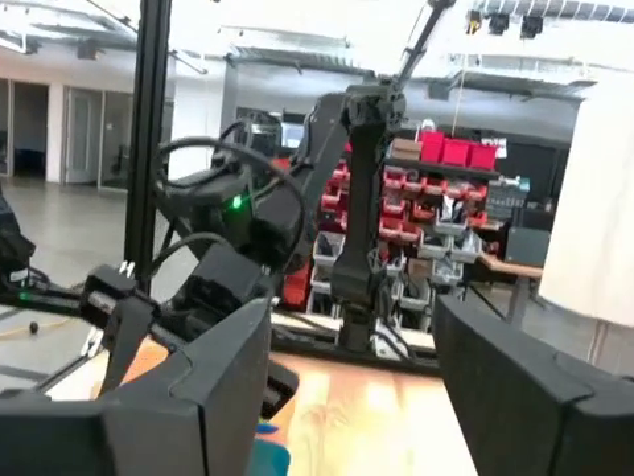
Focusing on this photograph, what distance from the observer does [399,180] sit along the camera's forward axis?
2283 millimetres

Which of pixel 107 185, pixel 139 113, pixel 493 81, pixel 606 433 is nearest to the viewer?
pixel 606 433

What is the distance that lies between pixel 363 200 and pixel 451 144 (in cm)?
179.1

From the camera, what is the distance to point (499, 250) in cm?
234.6

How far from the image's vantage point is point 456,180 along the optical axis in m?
2.272

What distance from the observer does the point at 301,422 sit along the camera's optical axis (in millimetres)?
500

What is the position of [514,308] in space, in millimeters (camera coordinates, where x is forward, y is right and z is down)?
(2551, 1176, 422)

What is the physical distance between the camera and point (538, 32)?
3.459 metres

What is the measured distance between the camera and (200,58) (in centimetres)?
448.3

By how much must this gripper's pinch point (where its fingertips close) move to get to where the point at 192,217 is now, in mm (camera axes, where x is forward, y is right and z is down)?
(256, -116, -37)

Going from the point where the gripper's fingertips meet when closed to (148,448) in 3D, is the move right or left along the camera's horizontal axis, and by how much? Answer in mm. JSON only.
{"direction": "left", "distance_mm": 26}

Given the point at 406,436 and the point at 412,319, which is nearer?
the point at 406,436

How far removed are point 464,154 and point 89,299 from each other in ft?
7.175

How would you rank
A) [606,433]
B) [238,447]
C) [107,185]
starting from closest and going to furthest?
[606,433] → [238,447] → [107,185]

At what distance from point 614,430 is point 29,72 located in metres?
5.775

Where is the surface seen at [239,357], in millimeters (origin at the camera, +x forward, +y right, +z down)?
(75, -14, 21)

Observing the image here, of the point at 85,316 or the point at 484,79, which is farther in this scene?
the point at 484,79

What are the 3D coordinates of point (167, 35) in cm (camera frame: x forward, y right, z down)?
(60.7, -21.6, -29.2)

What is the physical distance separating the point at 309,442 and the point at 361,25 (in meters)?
4.101

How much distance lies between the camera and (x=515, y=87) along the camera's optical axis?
4012mm

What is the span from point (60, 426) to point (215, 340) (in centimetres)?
4.4

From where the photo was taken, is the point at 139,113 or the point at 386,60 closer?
the point at 139,113

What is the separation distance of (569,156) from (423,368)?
0.359m

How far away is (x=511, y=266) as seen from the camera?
2199 millimetres

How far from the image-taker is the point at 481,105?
4.096 meters

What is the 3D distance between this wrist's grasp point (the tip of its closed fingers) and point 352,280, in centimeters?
54.0

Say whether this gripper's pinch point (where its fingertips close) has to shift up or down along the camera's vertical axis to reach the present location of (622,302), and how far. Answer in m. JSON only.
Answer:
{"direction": "down", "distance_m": 0.049}
